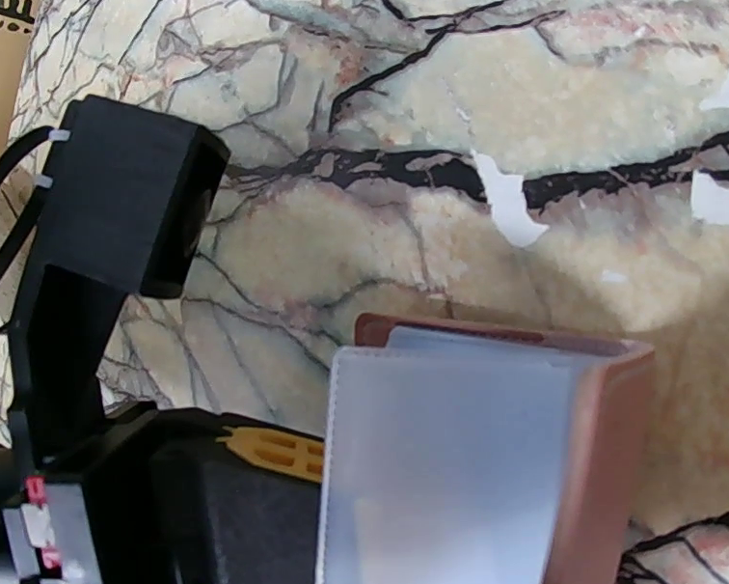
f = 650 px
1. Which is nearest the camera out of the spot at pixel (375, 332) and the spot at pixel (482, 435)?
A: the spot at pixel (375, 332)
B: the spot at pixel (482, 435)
B
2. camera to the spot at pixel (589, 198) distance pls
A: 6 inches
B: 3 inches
A
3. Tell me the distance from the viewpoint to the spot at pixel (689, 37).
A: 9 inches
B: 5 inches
B
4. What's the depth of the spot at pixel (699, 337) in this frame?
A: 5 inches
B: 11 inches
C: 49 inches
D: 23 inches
A
